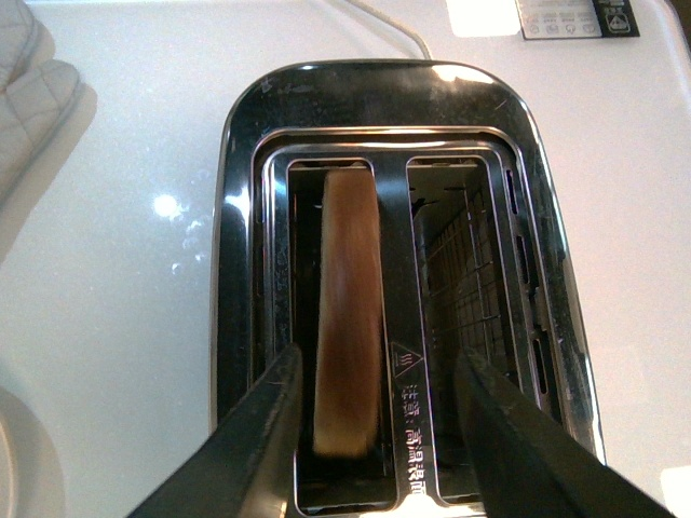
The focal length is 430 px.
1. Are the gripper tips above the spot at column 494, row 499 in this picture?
Yep.
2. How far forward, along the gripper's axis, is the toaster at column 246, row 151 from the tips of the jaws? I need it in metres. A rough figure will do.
0.11 m in the pointing direction.
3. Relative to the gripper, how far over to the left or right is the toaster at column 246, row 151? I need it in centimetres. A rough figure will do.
For the toaster at column 246, row 151: 5 cm to the left.
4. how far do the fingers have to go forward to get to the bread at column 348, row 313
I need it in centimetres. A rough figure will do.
About 5 cm, forward only.
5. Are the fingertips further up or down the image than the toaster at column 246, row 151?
In the image, the fingertips appear further down.
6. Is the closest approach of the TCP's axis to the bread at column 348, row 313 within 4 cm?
yep
